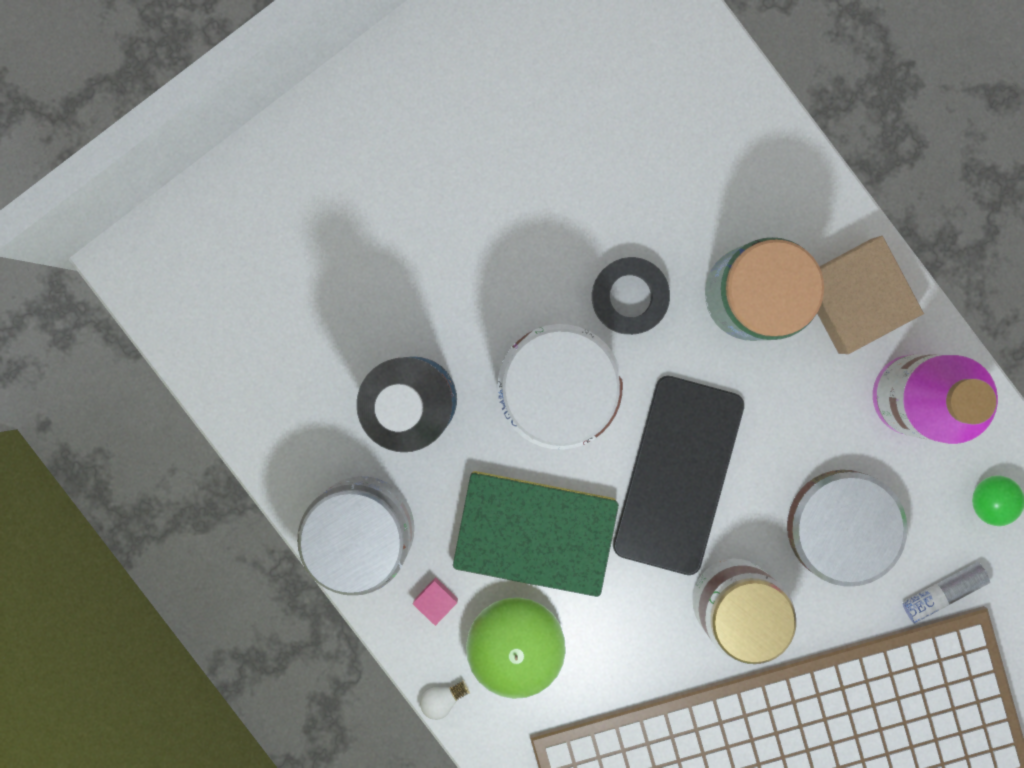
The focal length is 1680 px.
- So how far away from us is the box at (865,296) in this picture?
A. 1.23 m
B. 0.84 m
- A
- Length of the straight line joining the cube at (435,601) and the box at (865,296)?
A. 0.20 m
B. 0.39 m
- B
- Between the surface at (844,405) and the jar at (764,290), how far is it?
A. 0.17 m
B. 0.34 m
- A
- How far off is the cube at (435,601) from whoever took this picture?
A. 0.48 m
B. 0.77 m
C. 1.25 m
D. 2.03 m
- C
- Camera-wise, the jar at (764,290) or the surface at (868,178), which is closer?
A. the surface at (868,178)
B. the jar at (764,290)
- B
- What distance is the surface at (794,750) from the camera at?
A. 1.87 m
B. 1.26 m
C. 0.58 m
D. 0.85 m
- B
